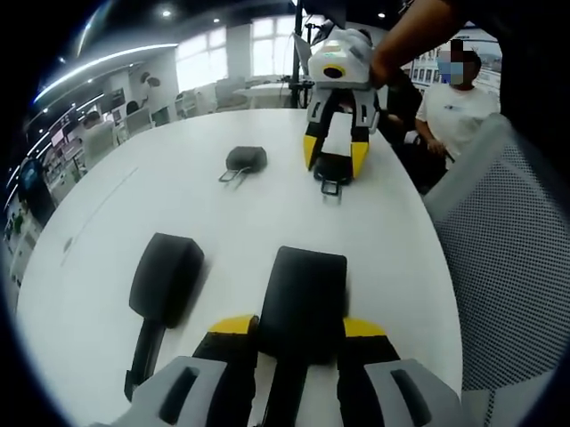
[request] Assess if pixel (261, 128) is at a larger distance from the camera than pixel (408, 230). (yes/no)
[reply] Yes.
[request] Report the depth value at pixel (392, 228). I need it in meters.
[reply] 0.19
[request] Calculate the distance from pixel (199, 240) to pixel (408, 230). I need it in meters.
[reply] 0.23
